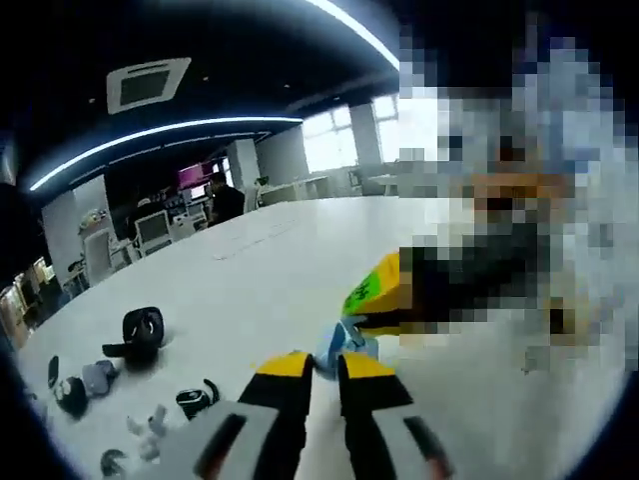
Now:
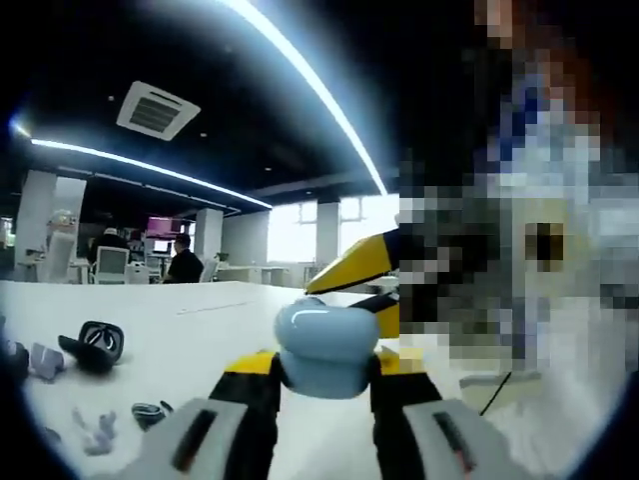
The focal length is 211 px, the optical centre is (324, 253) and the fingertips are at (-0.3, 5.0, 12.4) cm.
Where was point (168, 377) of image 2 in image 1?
[214, 345]
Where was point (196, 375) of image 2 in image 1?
[240, 334]
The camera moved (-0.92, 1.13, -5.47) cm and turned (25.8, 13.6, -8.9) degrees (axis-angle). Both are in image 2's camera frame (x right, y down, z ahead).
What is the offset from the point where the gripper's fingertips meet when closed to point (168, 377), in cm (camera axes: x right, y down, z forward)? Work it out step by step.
In image 1: (214, 345)
Lens distortion: too large to triangulate
Estimated depth ≈ 16.2 cm
Right of the camera ≈ -18.1 cm
Down from the camera ≈ 14.4 cm
From the fingertips = (right, down, depth) - fingertips = (-18.1, 14.4, 16.2) - (-0.3, 5.0, 12.4) = (-17.8, 9.4, 3.8) cm
Between the fingers? no
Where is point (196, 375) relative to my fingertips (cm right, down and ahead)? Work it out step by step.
In image 1: (240, 334)
Lens distortion: too large to triangulate
Estimated depth ≈ 18.6 cm
Right of the camera ≈ -15.2 cm
Down from the camera ≈ 14.5 cm
From the fingertips = (right, down, depth) - fingertips = (-15.2, 14.5, 18.6) - (-0.3, 5.0, 12.4) = (-14.9, 9.5, 6.2) cm
Between the fingers? no
